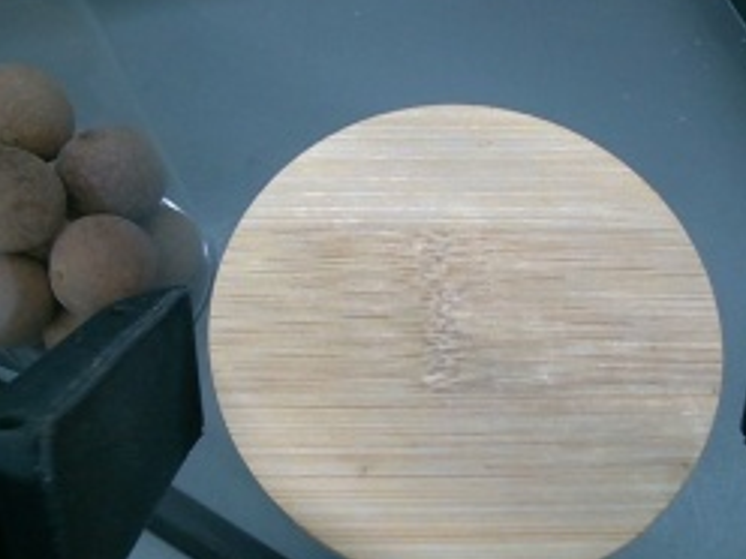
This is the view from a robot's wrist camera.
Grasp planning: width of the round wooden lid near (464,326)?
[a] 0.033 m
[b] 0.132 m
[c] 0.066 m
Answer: c
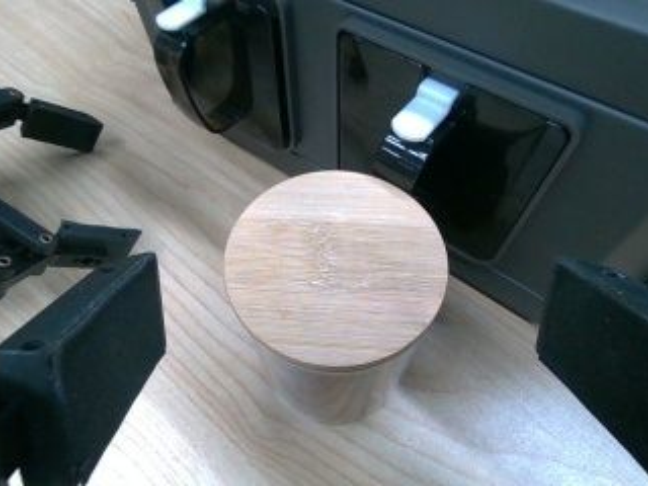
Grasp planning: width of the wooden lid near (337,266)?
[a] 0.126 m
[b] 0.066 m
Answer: b
